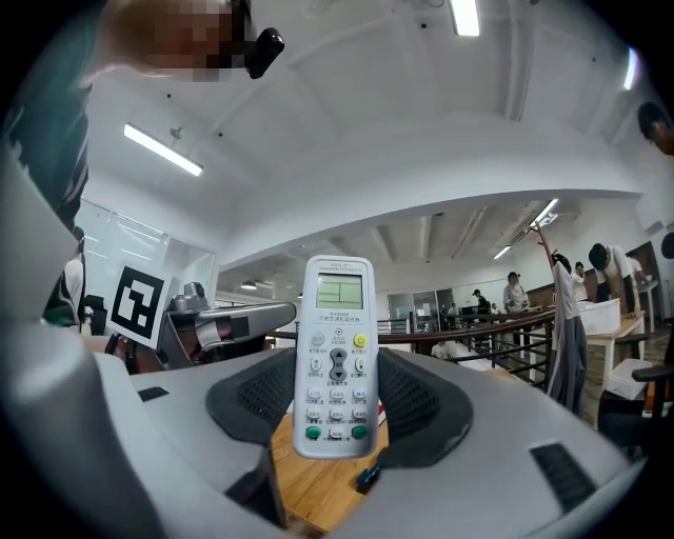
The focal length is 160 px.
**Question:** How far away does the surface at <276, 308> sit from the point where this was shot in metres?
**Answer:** Around 0.16m

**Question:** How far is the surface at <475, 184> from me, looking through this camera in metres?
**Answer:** Around 1.16m

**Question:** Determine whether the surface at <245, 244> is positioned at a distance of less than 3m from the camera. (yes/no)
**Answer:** Yes

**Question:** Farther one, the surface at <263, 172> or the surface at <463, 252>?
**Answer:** The surface at <463, 252>

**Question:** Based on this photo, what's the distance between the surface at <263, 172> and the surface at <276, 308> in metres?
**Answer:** Around 3.23m

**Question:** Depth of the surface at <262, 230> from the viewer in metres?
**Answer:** Around 2.35m

